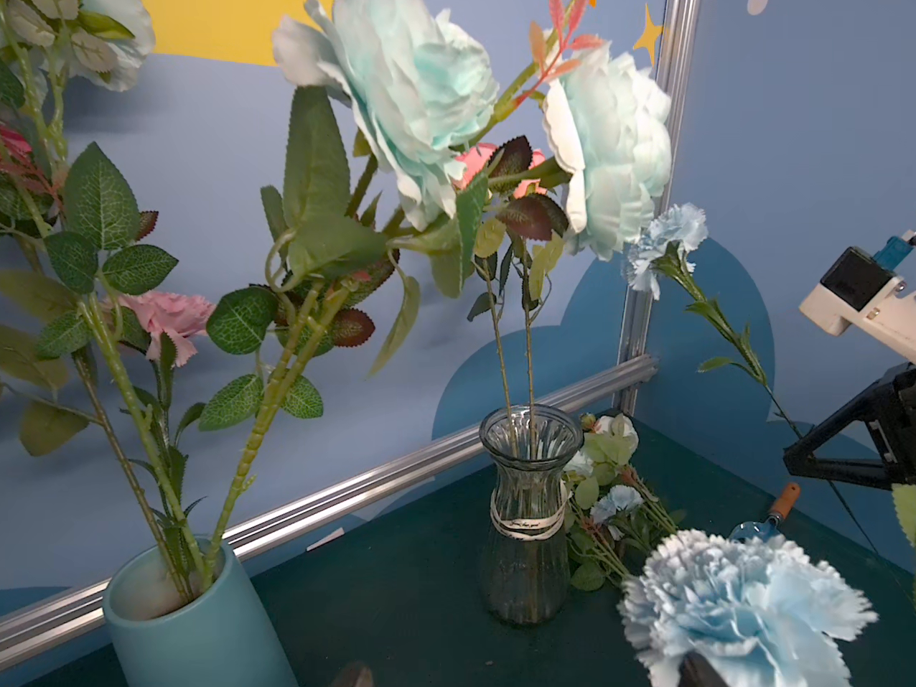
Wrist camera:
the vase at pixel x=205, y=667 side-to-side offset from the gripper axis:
left: 7in
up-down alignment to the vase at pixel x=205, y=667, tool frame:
down: 7in
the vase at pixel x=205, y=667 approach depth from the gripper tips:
5in
